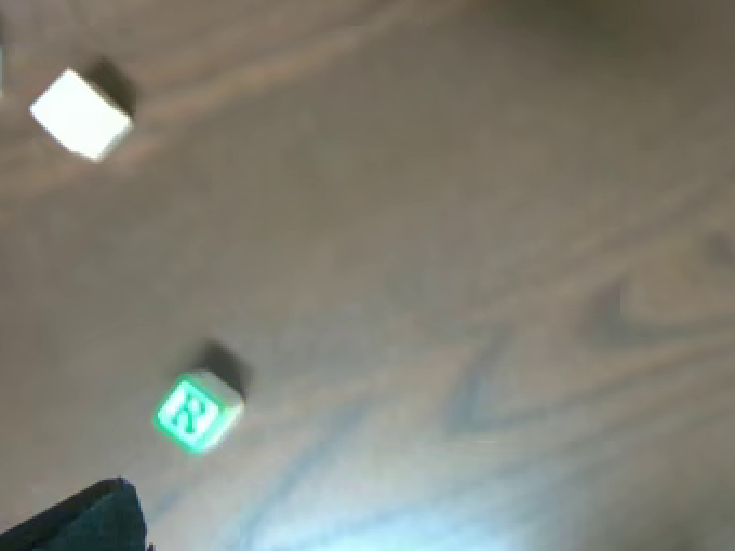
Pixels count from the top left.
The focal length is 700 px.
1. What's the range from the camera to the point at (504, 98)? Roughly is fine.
~0.39 m.
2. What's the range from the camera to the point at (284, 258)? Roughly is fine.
~0.40 m.
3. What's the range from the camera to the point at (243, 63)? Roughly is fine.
~0.41 m.
